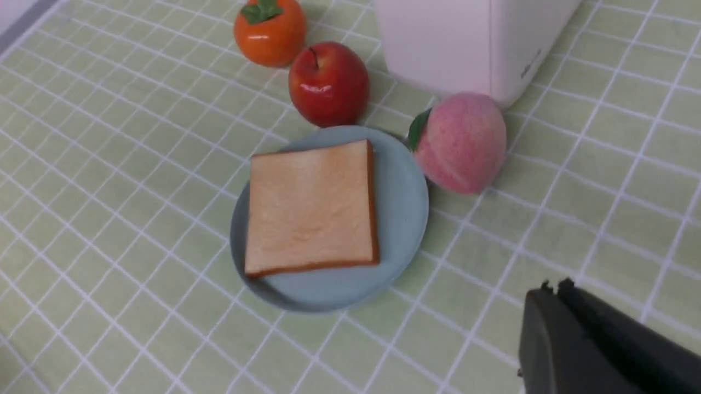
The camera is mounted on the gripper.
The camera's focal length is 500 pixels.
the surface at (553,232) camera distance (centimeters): 39.7
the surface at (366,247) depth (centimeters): 39.3
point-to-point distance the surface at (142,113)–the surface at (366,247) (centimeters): 40.1
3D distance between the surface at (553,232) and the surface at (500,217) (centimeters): 4.3
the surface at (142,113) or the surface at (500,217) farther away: surface at (142,113)
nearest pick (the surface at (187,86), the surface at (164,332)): surface at (164,332)
